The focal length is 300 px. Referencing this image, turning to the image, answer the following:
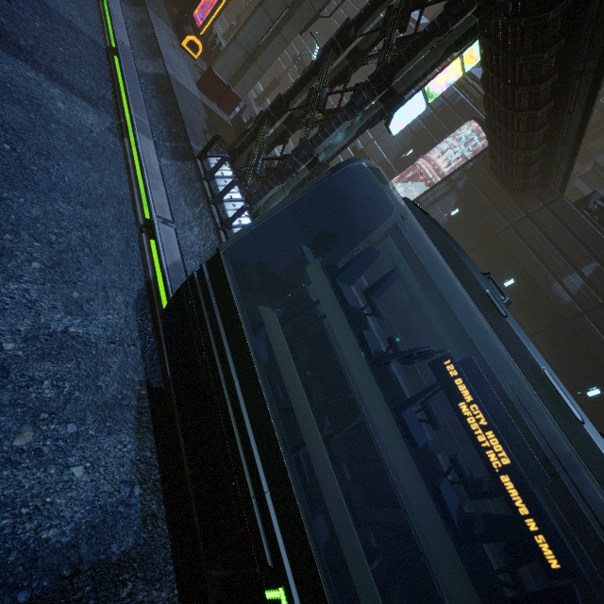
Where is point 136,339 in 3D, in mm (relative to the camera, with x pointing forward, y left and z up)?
(6754, 3704, -834)

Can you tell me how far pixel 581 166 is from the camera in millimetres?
26578

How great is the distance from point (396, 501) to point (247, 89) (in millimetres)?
19477

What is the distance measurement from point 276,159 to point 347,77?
3830 mm

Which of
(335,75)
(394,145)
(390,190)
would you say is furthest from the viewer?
(394,145)

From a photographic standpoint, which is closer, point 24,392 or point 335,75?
point 24,392

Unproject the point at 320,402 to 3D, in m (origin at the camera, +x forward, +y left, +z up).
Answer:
(4.52, -0.28, -1.51)

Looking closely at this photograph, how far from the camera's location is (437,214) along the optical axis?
2056 centimetres

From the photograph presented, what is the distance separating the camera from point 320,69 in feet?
32.8

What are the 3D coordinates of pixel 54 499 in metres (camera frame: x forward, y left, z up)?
(4.39, 3.60, -2.88)

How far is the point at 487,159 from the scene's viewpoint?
62.9 feet

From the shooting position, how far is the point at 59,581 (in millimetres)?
4027

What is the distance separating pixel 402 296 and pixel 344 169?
58.4 feet

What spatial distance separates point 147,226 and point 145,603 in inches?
322

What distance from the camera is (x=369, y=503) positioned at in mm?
5590

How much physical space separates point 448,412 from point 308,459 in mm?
16794

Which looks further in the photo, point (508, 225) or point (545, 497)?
point (508, 225)

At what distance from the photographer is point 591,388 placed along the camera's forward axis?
15023 mm

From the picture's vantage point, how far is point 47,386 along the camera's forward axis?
5047 mm

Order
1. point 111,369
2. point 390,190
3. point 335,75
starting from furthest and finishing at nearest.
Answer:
point 390,190 → point 335,75 → point 111,369

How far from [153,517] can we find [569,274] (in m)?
20.6

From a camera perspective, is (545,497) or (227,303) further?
(545,497)

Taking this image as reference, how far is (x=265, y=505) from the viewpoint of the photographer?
3.79 metres
